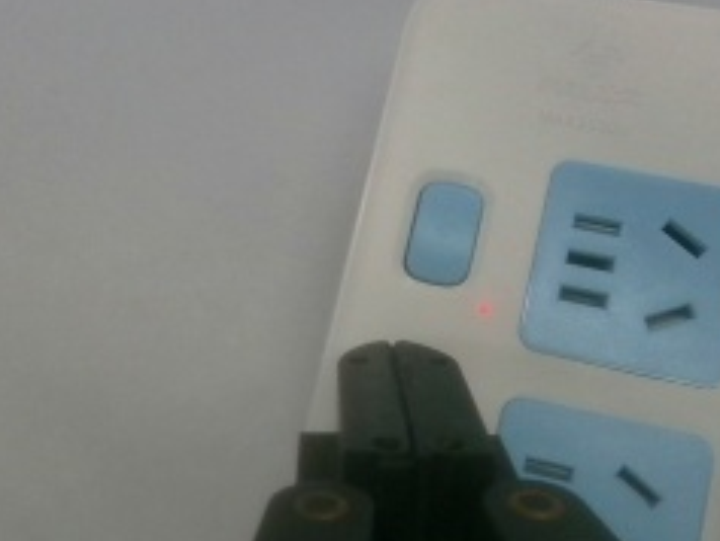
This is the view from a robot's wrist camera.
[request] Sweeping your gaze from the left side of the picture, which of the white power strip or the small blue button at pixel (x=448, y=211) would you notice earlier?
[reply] The small blue button.
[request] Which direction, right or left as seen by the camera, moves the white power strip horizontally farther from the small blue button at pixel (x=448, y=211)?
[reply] Right.
